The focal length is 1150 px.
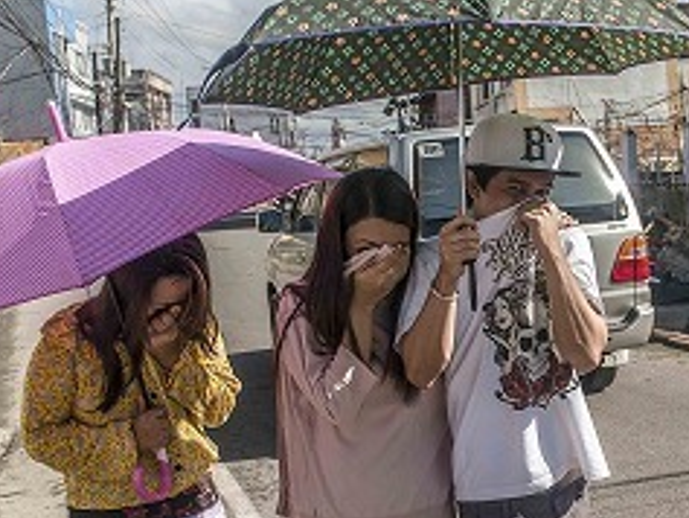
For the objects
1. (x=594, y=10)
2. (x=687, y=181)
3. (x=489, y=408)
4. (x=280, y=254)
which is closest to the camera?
(x=489, y=408)

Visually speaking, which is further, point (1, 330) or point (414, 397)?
point (1, 330)

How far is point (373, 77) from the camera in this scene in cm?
472

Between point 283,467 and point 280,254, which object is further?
point 280,254

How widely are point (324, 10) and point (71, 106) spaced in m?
60.0

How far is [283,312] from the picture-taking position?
2924 millimetres

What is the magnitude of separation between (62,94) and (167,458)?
177 ft

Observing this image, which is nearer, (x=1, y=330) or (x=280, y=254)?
(x=280, y=254)

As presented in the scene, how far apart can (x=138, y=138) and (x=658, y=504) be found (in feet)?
12.8

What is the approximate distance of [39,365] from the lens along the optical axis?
9.94 ft

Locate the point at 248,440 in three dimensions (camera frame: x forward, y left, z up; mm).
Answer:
(8312, 671, -1297)

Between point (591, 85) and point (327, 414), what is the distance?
41956 mm

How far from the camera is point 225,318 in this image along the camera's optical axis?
1562 cm

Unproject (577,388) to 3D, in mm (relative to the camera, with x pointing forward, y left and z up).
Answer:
(2707, -556, -308)

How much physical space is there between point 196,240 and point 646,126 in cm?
3365

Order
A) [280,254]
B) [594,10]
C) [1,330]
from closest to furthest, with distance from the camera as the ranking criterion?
[594,10] → [280,254] → [1,330]

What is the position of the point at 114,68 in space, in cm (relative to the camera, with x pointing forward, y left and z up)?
(4020, 739, 619)

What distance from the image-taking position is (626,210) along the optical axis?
8125 mm

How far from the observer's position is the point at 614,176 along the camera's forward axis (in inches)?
327

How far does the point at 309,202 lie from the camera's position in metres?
10.4

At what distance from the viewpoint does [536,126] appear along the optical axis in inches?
102

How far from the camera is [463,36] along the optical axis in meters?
4.48

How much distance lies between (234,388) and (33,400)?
51 cm
